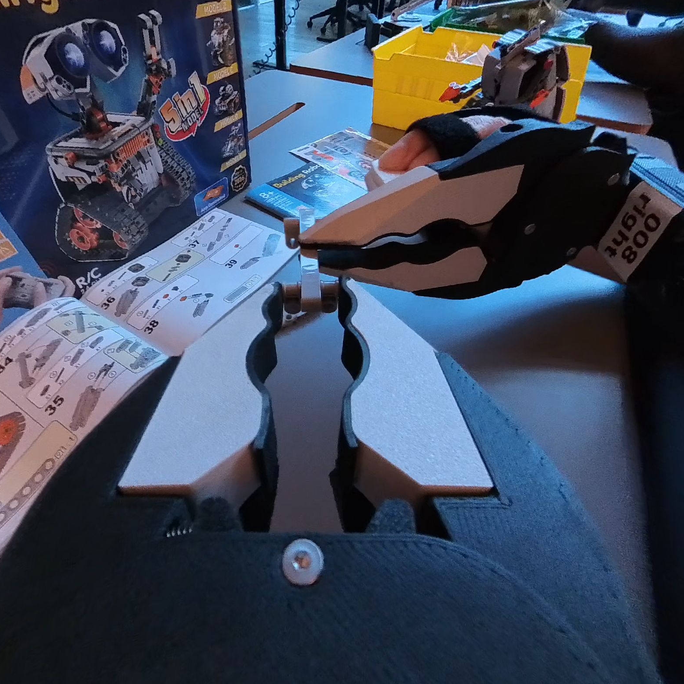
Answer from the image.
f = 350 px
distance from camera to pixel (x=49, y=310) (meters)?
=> Roughly 0.259 meters from the viewpoint.
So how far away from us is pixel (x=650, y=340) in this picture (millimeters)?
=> Roughly 303 millimeters from the viewpoint.
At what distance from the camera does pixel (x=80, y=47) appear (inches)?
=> Maybe 8.0 inches.
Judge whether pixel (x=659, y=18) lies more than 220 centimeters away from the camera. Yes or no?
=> no
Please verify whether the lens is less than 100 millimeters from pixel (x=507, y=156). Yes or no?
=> no
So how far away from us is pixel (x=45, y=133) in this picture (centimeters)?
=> About 20.8 centimeters.
